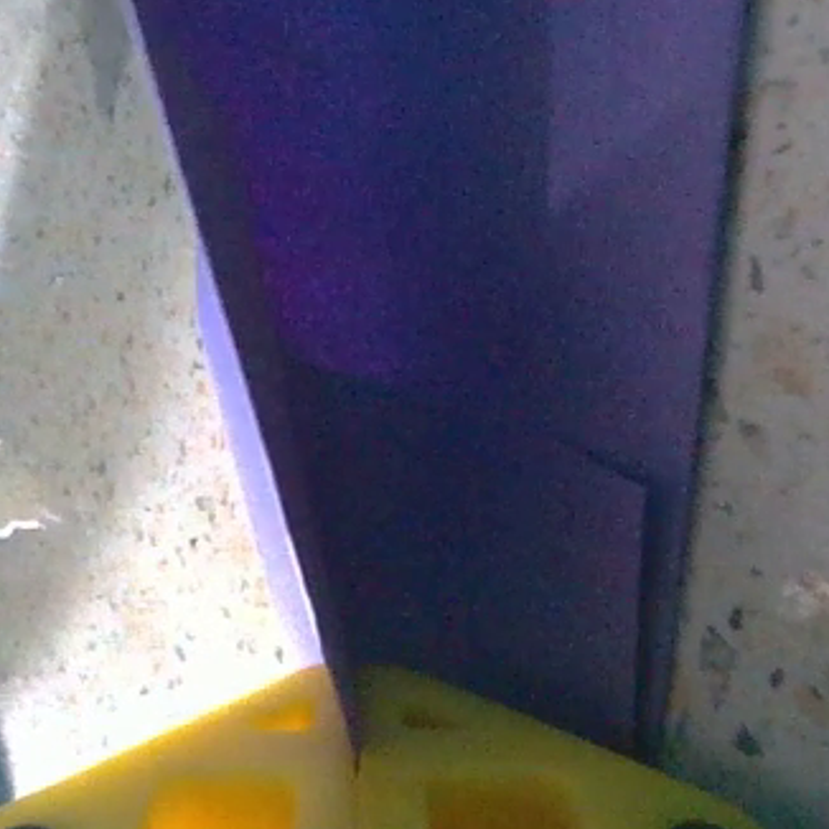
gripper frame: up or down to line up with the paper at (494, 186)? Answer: up
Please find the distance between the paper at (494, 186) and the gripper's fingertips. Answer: around 5.1 centimetres
